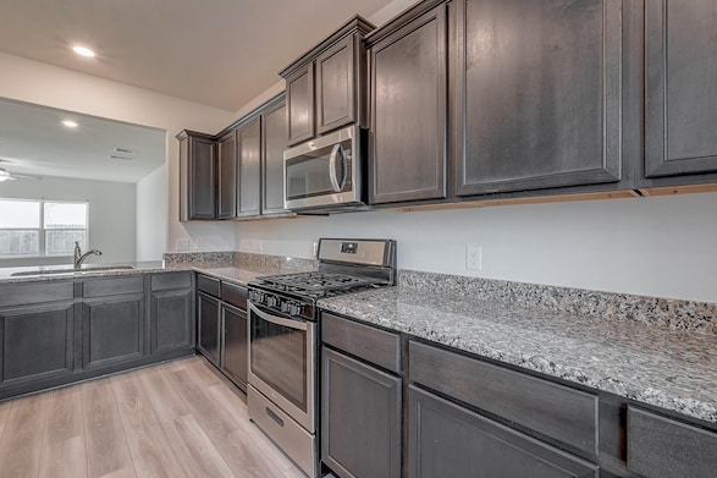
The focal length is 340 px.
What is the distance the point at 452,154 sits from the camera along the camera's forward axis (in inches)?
54.9

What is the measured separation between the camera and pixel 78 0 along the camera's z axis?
6.90 feet

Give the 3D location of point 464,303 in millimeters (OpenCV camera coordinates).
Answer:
(494, 297, 1555)

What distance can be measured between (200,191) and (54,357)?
179cm

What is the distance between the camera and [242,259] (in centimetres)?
390

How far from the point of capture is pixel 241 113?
13.1ft

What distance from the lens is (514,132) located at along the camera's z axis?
1186 mm

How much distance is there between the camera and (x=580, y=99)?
3.35 feet

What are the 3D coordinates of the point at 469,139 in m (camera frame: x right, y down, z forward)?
(0.45, -0.40, 1.33)

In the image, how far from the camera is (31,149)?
5.22 metres

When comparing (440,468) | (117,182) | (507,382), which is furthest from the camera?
(117,182)

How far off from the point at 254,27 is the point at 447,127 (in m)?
1.78

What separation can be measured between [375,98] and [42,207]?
907 centimetres

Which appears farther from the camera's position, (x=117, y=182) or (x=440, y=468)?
(x=117, y=182)

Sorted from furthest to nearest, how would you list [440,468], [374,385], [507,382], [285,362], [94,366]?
1. [94,366]
2. [285,362]
3. [374,385]
4. [440,468]
5. [507,382]

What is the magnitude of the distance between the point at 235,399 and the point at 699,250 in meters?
2.74

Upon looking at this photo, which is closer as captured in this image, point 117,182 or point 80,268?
point 80,268

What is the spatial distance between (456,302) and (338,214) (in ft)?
4.02

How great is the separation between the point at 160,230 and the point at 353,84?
6020 mm

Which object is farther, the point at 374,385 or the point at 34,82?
the point at 34,82

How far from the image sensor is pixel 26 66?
9.23ft

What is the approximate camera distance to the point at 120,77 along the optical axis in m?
3.14

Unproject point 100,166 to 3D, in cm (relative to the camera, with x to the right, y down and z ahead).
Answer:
(-492, -139, 655)
